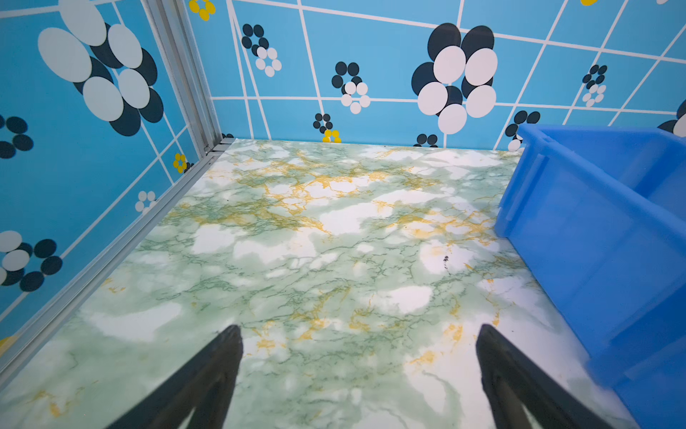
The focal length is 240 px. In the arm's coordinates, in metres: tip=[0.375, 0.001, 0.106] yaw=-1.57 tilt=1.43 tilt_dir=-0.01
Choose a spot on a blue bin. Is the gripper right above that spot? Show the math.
Blue bin: at (591, 216)
Going straight down, the gripper lands at: (347, 425)
Gap right in the image ≈ 0.174 m
Gap up in the image ≈ 0.086 m
Image right, in the arm's axes = (cos(yaw), sin(yaw)) = (cos(-1.57), sin(-1.57)) = (0.001, -1.000)
Image up, in the arm's axes = (-sin(yaw), cos(yaw)) = (1.000, 0.001)
Move = gap right × image right + gap up × image up = 0.174 × (0.001, -1.000) + 0.086 × (1.000, 0.001) = (0.086, -0.174) m
New position = tip + move = (0.375, 0.001) + (0.086, -0.174) = (0.461, -0.173) m
Length of the move = √(0.086² + (-0.174)²) = 0.194 m
Lined up (within 0.02 m)? 0.194 ≥ 0.02, so no
